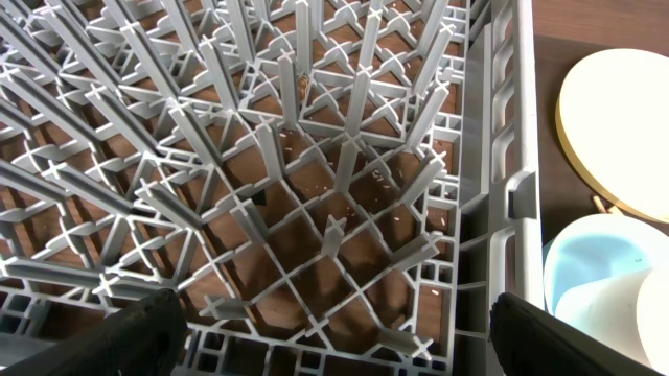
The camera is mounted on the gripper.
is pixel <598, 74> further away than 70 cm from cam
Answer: no
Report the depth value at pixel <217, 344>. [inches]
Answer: Looks like 9.2 in.
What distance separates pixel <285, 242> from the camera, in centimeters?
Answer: The camera is 26.7 cm from pixel <285, 242>.
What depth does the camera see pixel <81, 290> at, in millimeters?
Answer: About 236 mm from the camera.
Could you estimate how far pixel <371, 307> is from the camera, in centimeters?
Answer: About 25.7 cm.
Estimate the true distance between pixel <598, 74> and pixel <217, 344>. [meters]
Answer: roughly 0.426 m
